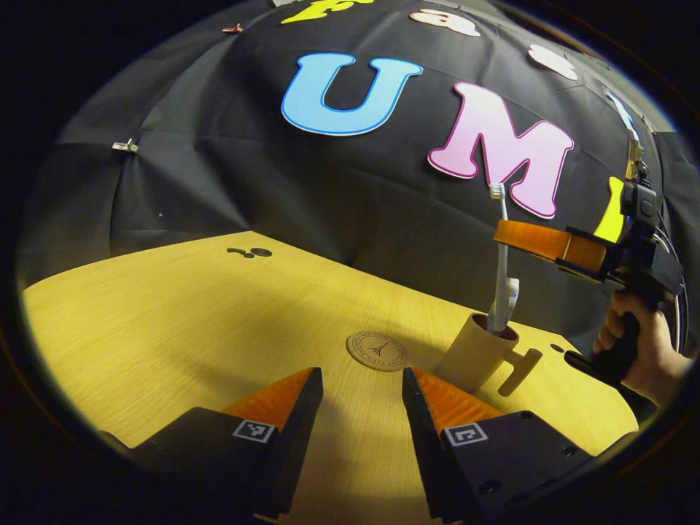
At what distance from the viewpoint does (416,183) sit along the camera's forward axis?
1.545ft

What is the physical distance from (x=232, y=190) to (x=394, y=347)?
0.586 meters

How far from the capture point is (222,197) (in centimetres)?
56.2

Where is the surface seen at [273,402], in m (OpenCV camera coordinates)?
(-0.042, 0.082, 0.096)

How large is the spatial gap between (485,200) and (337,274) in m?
0.393

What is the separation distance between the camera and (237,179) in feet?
1.779

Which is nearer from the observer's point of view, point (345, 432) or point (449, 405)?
point (449, 405)

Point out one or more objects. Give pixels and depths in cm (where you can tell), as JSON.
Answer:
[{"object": "white toothbrush", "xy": [501, 211]}, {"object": "round coaster", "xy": [376, 351], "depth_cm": 28.7}, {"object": "beige cup", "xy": [471, 357], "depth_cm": 22.5}, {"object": "wooden desktop", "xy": [192, 335], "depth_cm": 21.4}]

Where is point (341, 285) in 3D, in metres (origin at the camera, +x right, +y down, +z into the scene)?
(-0.018, 0.053, 0.476)

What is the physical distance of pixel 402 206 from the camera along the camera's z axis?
0.504 m

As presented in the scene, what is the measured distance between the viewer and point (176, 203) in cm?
51.7

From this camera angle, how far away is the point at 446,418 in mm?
79

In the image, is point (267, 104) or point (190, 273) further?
point (267, 104)

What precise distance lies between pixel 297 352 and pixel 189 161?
64.0 centimetres

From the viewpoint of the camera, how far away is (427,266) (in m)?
0.550

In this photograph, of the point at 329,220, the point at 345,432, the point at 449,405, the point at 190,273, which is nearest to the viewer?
the point at 449,405

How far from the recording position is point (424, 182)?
466mm

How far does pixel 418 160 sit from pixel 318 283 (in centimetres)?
36.5
